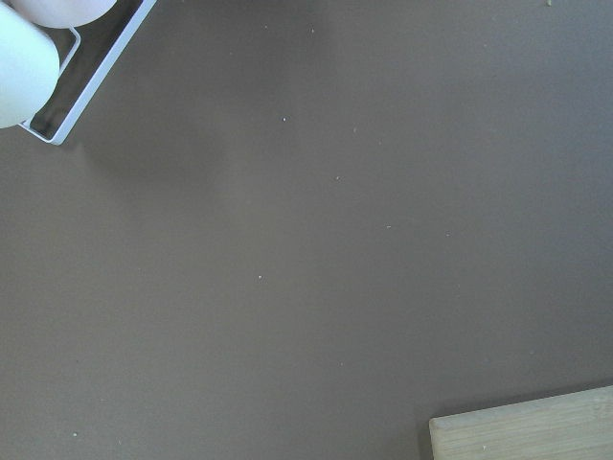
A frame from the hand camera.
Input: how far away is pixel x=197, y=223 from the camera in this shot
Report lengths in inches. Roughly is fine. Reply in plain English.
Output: In this image, the depth of pixel x=197, y=223 is roughly 15 inches.
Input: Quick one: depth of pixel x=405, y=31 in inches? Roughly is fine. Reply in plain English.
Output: Pixel x=405, y=31 lies at roughly 15 inches from the camera.
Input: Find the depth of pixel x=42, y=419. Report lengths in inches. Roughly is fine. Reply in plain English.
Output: The camera sees pixel x=42, y=419 at a depth of 15 inches.
